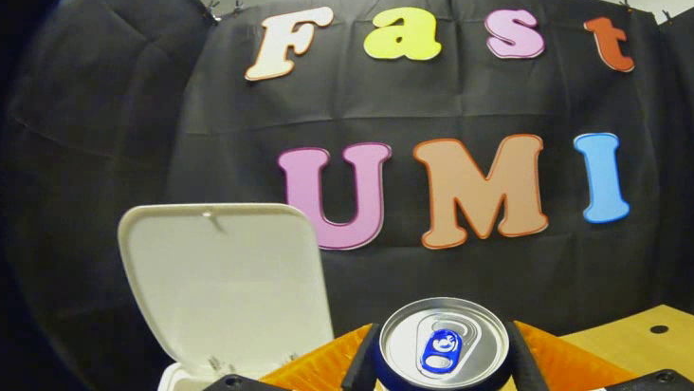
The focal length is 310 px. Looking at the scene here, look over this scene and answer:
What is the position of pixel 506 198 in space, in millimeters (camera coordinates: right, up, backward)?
(397, -13, -674)

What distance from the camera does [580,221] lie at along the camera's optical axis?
0.61 m

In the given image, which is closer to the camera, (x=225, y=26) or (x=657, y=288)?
(x=657, y=288)

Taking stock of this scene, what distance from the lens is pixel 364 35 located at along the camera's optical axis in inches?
31.70

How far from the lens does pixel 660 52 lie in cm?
46.2

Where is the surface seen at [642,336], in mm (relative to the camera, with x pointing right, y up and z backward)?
(684, -444, -396)

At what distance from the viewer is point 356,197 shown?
78.9 centimetres

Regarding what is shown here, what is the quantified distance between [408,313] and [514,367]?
56 mm

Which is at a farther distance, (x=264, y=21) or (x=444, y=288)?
(x=264, y=21)

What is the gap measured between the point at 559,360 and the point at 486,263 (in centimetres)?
69.4

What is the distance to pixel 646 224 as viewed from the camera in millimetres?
526

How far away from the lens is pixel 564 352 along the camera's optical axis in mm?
78

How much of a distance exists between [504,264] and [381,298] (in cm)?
34.5

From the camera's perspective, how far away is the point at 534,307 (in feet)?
2.14

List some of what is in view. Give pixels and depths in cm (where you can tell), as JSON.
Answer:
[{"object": "desk", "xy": [675, 354]}, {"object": "lid", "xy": [225, 288], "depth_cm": 25.9}, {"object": "can", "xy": [443, 361], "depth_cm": 10.2}]

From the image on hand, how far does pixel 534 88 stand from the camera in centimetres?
64.7

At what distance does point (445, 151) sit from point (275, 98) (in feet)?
1.75

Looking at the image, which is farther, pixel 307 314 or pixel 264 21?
pixel 264 21
